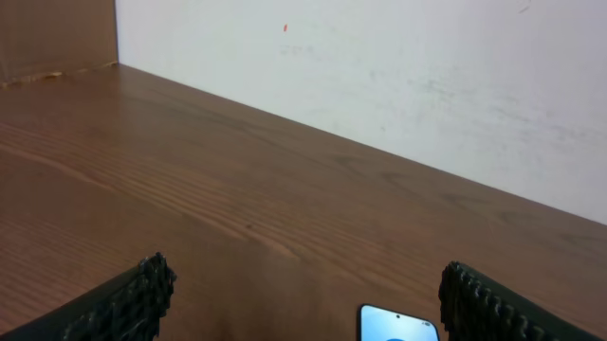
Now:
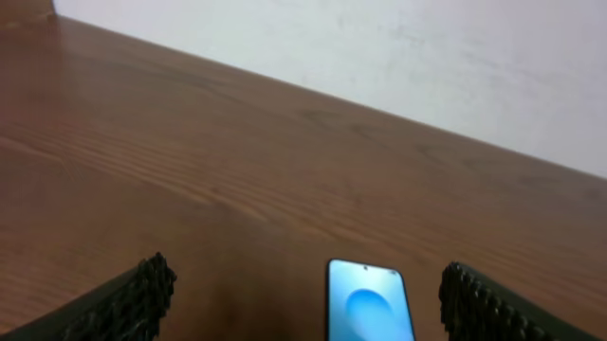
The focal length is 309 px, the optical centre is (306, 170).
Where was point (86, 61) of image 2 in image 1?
[141, 103]
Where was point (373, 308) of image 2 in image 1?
out of view
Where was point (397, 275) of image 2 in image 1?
[431, 327]
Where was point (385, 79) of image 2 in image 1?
[415, 129]
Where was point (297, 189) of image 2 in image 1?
[328, 231]
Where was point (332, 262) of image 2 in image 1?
[364, 308]
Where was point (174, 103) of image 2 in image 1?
[214, 143]
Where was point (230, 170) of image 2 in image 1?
[264, 209]
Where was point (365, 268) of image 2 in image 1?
[397, 316]
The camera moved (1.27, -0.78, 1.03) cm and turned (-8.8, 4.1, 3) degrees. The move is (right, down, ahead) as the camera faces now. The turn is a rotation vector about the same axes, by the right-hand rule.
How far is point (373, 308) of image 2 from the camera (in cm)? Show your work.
In image 1: out of view, so can't triangulate
Depth by eye ~ 26.1 cm
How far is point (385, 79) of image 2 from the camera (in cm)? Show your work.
In image 1: (415, 129)
Lens distortion: small
With the camera's turn undone = (415, 129) rotated by (8.8, -4.1, -3) degrees = (390, 76)
Parallax in x = 390 - 385 = 5 px, too small to triangulate
Depth by eye ~ 56.2 cm
